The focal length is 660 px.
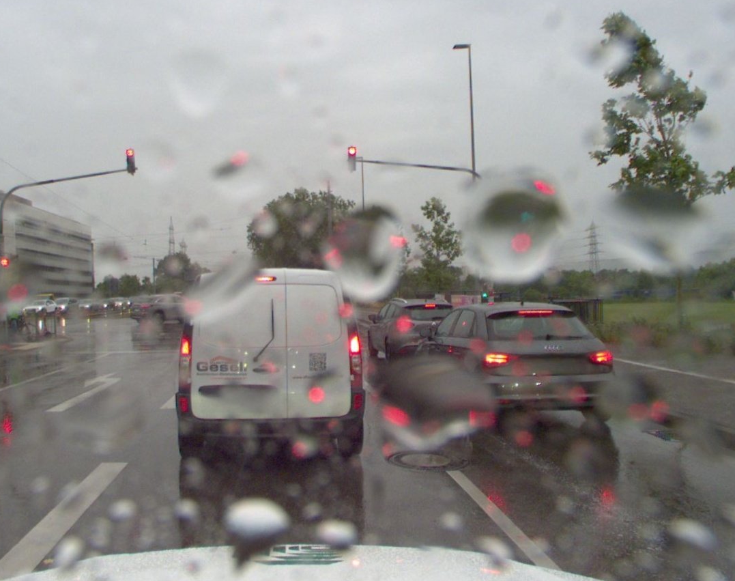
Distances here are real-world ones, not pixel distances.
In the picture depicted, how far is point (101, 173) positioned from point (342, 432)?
1933 centimetres

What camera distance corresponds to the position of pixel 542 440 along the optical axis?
7.50 metres

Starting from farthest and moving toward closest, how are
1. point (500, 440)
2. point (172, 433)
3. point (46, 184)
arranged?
point (46, 184)
point (500, 440)
point (172, 433)

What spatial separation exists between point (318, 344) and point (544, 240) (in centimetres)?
1890

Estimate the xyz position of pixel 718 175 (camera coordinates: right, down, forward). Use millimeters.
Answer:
(8001, -2633, 16717)

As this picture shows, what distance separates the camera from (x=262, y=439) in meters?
5.72

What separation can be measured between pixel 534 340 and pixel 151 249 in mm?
4319

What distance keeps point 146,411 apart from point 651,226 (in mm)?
16467

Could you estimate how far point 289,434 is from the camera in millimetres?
5713

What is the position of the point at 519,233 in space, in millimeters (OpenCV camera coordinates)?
(5072, -1952, 23758)

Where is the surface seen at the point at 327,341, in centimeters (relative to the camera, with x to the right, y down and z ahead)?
(-39, 45, 592)

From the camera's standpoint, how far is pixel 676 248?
1770 cm

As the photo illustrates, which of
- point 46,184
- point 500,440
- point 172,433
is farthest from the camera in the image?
point 46,184

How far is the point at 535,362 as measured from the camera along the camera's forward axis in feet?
25.2

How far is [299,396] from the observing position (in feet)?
19.1

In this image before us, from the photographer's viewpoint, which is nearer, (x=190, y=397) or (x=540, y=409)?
(x=190, y=397)

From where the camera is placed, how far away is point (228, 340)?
5787mm

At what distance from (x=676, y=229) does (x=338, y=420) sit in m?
14.4

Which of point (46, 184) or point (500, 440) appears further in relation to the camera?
point (46, 184)

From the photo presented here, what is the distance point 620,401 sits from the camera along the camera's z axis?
769 centimetres

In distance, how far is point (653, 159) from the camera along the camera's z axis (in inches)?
684

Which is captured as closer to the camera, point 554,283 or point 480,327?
point 480,327

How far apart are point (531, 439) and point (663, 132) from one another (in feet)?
42.3
